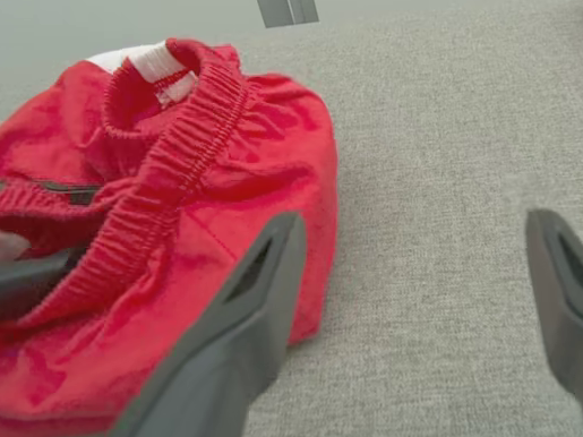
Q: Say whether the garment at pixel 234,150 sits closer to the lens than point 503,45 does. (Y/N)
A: Y
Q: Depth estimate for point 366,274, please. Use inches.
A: 8.4
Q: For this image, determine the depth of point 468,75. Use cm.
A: 30.0
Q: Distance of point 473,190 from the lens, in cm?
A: 22.9
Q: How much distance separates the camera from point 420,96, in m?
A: 0.293
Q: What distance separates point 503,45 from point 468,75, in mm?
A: 42
